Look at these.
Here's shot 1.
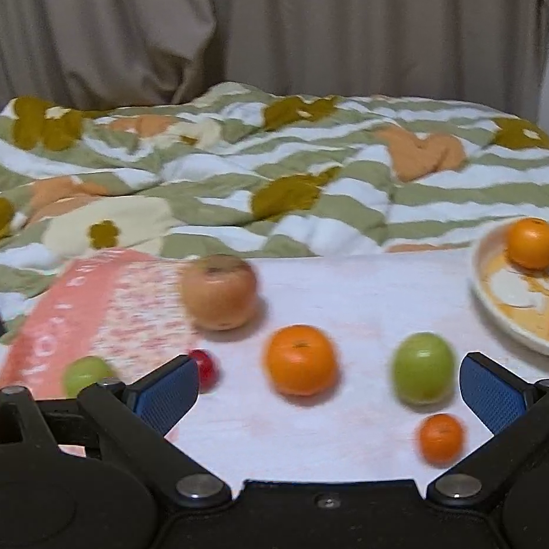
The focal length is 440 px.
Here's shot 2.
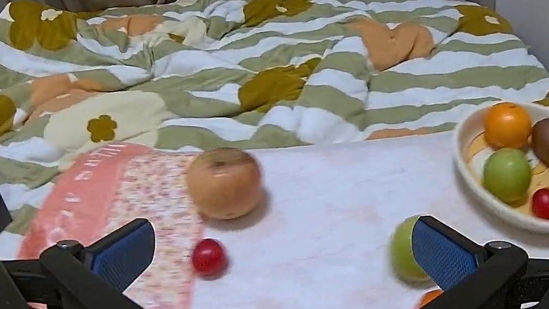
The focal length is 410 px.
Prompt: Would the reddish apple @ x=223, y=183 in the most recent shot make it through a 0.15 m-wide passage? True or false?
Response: True.

